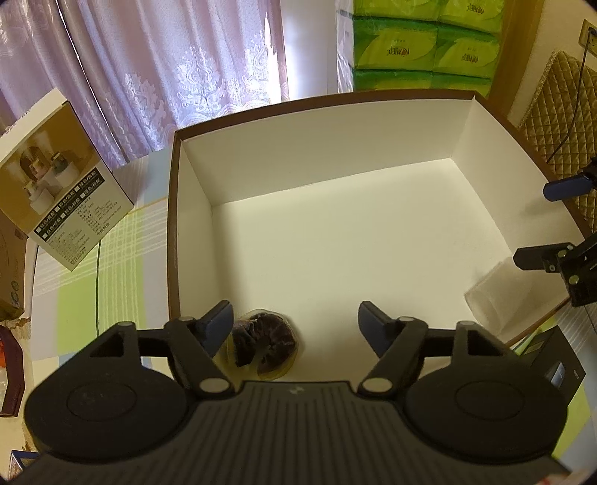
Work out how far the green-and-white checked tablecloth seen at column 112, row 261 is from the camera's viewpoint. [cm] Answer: 28.8
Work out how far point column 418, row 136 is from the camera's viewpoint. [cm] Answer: 29.5
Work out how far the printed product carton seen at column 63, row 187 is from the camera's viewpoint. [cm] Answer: 22.3
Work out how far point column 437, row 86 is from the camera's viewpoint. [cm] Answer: 35.0
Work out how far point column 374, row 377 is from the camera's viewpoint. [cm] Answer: 6.3
